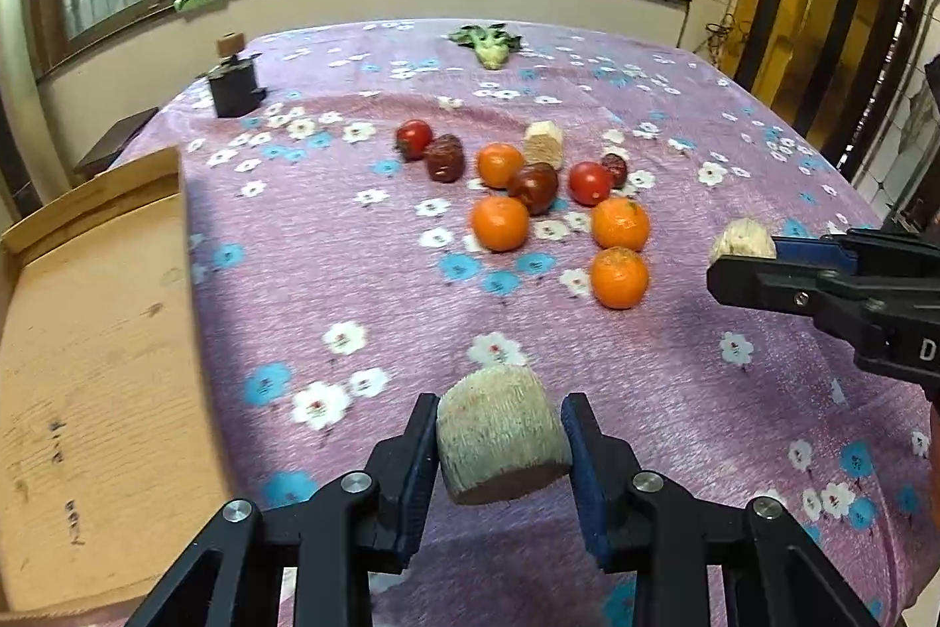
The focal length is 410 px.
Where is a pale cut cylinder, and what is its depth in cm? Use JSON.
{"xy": [500, 437], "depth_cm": 9.5}
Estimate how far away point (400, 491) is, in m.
0.077
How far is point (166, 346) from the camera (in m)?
0.159
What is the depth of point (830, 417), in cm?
16.4
